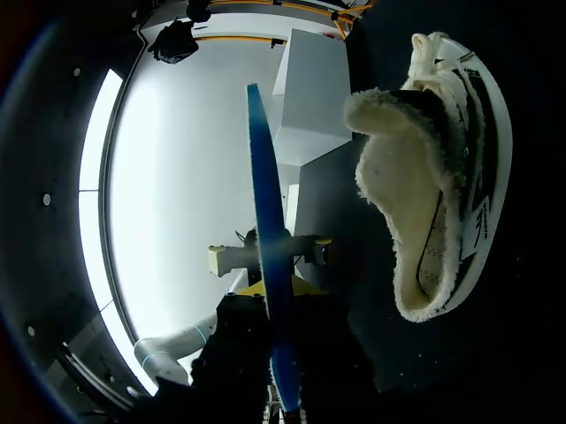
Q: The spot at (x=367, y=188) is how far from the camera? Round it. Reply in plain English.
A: About 0.13 meters from the camera.
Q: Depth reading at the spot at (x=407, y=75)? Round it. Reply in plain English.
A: Roughly 0.16 meters from the viewpoint.
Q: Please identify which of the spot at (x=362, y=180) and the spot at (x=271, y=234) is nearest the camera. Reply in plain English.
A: I'd say the spot at (x=271, y=234).
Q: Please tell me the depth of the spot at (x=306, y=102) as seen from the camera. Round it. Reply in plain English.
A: Roughly 0.30 meters.
